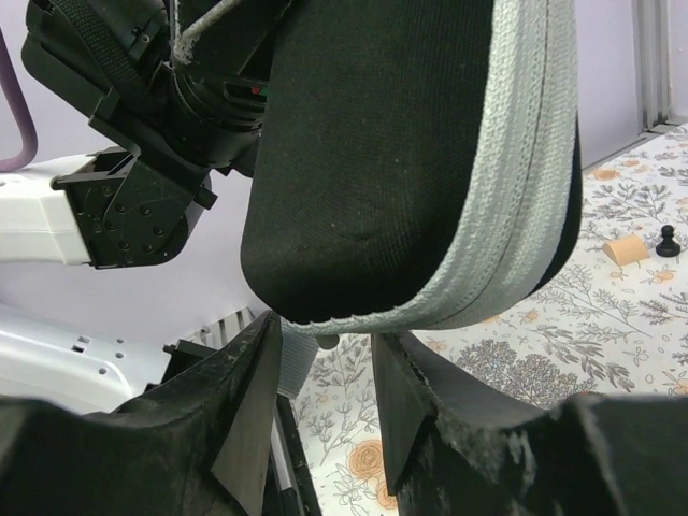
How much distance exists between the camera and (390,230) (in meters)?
0.080

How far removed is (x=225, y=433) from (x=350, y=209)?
4.5 centimetres

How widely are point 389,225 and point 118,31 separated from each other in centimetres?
20.1

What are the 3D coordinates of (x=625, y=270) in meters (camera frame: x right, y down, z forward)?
(0.291, 0.013, 0.490)

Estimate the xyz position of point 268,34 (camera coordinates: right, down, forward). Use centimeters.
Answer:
(-2.4, -7.0, 14.6)

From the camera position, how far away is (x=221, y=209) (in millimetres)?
636

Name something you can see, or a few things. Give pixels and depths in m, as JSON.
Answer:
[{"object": "case", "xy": [383, 160], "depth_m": 0.085}, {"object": "zip", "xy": [512, 192], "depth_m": 0.076}]

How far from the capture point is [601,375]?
0.399m

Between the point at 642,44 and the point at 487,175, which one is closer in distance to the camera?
the point at 487,175

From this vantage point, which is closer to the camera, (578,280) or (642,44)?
(578,280)

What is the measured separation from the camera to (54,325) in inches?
13.71

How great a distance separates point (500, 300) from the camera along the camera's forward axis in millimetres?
86

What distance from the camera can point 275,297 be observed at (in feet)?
0.345

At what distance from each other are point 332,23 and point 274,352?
0.084 meters

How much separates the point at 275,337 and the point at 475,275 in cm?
6.7

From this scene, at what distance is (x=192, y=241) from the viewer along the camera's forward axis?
64.4cm

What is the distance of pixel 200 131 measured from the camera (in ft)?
0.788

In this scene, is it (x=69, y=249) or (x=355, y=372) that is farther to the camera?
(x=355, y=372)
